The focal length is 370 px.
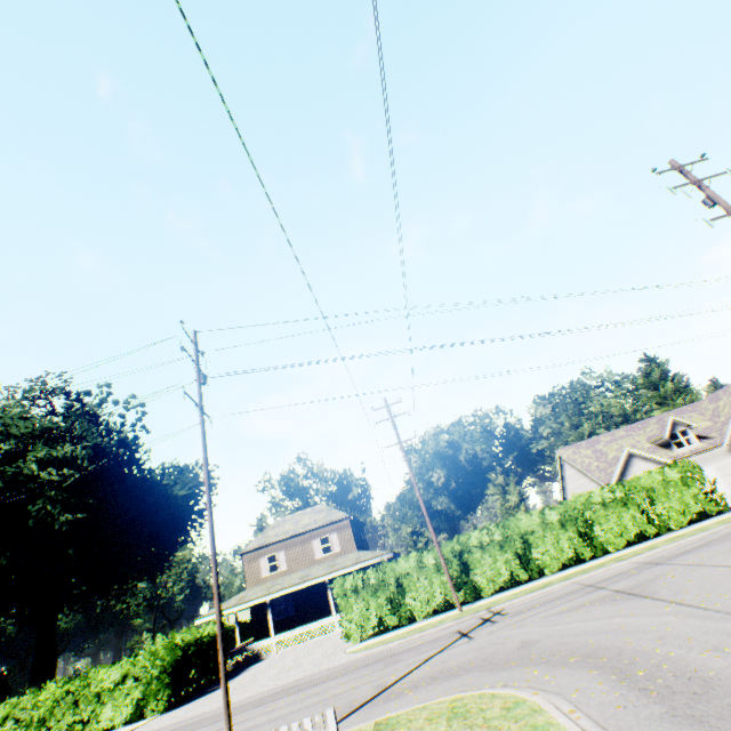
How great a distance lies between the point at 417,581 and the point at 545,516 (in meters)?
8.12

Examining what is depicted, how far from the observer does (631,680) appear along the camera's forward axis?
650cm

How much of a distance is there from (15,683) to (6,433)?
231ft

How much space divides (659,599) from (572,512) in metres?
11.3

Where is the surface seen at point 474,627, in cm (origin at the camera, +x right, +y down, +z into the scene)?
(426, 1025, 1429)

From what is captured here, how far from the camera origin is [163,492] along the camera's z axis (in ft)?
152

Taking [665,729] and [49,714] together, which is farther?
[49,714]

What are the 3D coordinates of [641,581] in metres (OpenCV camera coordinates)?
(9.45, 7.41, 12.52)

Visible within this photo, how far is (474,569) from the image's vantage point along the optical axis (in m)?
19.9

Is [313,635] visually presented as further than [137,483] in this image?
No

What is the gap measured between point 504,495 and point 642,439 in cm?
1538

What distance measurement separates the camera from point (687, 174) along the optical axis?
12.7 meters

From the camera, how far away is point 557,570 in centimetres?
2078

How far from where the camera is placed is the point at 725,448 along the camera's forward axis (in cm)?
3025

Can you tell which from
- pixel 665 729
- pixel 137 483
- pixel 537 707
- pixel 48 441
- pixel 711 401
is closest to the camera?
pixel 665 729

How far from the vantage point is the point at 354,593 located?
21.8 metres

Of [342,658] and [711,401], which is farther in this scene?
[711,401]

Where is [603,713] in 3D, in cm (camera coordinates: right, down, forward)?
(380, 555, 583)

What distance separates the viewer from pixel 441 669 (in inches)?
416

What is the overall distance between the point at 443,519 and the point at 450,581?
52.0 meters

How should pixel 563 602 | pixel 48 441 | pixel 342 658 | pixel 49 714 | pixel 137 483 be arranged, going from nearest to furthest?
pixel 563 602 → pixel 342 658 → pixel 49 714 → pixel 48 441 → pixel 137 483

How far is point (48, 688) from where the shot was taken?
63.9ft

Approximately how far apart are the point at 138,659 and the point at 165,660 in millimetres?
1853
